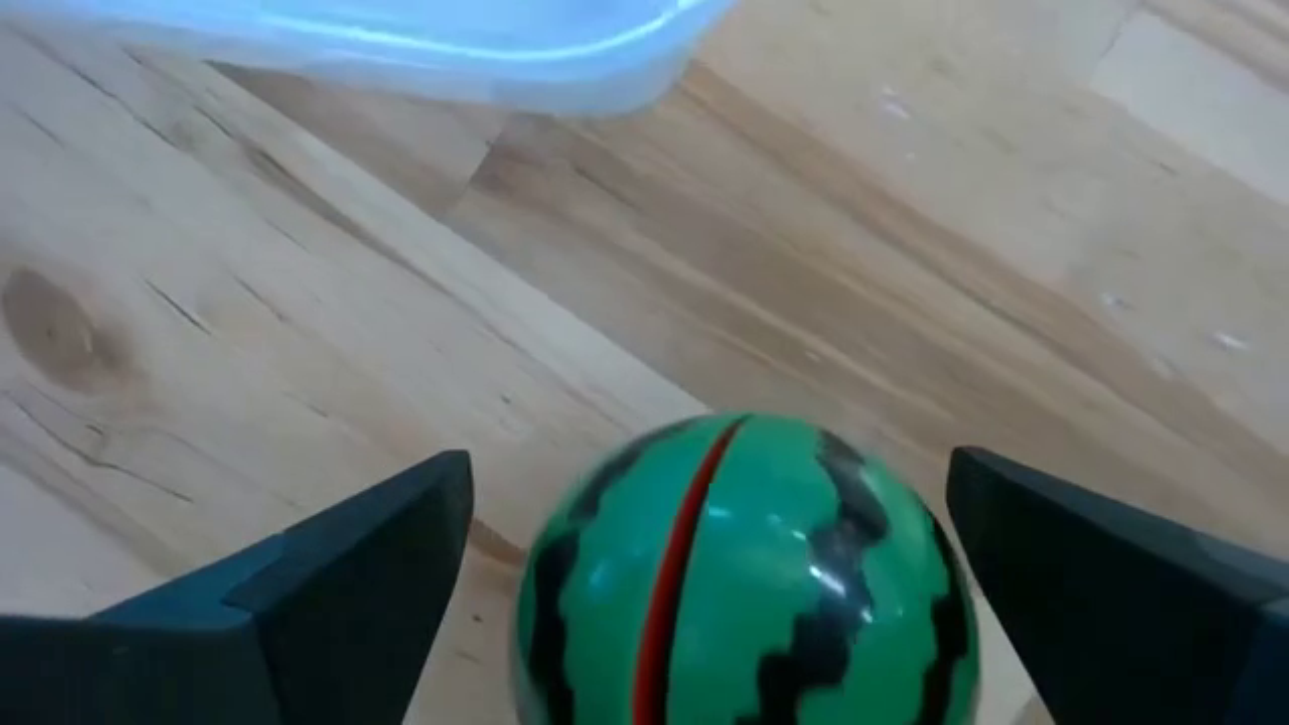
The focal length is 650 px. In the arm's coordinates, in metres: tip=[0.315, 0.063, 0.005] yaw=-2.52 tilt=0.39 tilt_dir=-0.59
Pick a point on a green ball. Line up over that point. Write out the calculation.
Green ball: pixel (746, 597)
Where the gripper would land: (715, 477)
Error right in the image ≈ 0.005 m
Error up in the image ≈ -0.007 m
Image right, in the arm's axes = (cos(yaw), sin(yaw)) = (cos(-2.52), sin(-2.52)) = (-0.813, -0.582)
Image up, in the arm's axes = (-sin(yaw), cos(yaw)) = (0.582, -0.813)
Move = error right × image right + error up × image up = 0.005 × (-0.813, -0.582) + (-0.007) × (0.582, -0.813) = (-0.008, 0.003) m
New position = tip + move = (0.315, 0.063) + (-0.008, 0.003) = (0.307, 0.066) m
Length of the move = √((-0.008)² + 0.003²) = 0.009 m
Lined up already (within 0.02 m)? 0.009 < 0.02, so yes
